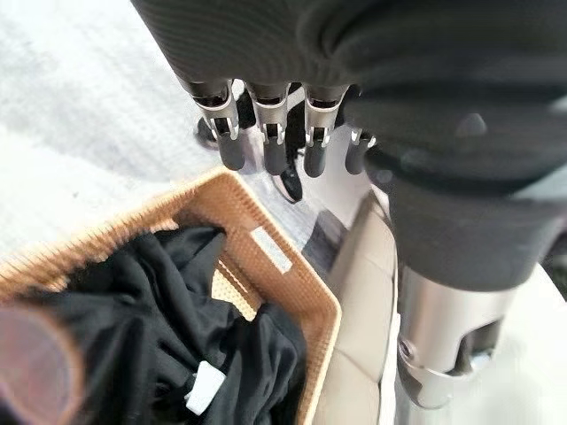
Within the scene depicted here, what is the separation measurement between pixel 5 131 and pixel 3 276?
0.417 m

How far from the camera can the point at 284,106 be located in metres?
0.139

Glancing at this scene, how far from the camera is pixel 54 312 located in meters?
0.208

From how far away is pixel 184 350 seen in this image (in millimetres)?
252

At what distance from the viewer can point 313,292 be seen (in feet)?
1.289

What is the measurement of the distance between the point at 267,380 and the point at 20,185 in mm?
468

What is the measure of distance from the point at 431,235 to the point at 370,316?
435mm

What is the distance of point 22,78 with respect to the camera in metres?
0.508

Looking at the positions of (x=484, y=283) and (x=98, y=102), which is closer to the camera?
(x=484, y=283)

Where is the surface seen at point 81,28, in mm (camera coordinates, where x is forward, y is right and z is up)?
(675, -514, 487)

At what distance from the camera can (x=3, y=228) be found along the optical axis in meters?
0.378

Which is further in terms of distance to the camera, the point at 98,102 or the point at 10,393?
the point at 98,102

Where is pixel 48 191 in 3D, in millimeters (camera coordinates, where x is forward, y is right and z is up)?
(441, -387, 56)

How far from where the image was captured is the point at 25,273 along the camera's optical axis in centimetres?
20.2

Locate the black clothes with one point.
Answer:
[178, 310]

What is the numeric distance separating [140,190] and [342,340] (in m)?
0.471

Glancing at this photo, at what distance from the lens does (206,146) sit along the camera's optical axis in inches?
30.32

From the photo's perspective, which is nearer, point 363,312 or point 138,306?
point 138,306
